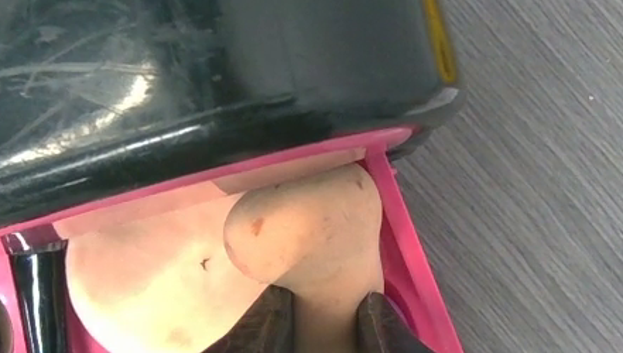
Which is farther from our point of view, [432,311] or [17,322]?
[17,322]

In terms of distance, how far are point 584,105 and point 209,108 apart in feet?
0.683

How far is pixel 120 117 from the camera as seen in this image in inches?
2.55

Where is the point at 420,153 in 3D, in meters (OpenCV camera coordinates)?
(0.043, -0.009, 0.243)

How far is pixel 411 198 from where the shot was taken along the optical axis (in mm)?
243

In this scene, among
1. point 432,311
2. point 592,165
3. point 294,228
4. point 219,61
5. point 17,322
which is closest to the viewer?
point 219,61

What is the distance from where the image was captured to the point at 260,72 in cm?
6.5

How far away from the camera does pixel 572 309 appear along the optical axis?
0.235 metres

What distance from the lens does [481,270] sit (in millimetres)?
240

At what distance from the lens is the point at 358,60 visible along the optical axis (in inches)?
2.77

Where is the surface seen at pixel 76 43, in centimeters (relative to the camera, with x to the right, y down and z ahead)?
(-2.4, -1.4, 6.5)

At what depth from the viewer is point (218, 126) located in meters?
0.065

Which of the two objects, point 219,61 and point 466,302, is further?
point 466,302

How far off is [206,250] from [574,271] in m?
0.153

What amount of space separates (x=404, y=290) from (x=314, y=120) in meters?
0.098

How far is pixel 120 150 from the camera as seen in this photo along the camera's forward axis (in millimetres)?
65

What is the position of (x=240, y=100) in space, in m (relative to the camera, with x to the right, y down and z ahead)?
(-0.007, -0.008, 0.065)

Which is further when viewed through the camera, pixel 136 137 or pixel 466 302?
pixel 466 302

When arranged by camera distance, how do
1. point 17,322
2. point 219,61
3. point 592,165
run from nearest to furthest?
point 219,61
point 17,322
point 592,165

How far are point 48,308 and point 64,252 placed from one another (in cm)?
1.7

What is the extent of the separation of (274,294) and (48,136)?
3.00 inches

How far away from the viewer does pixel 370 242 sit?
134mm

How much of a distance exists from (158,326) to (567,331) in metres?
0.163
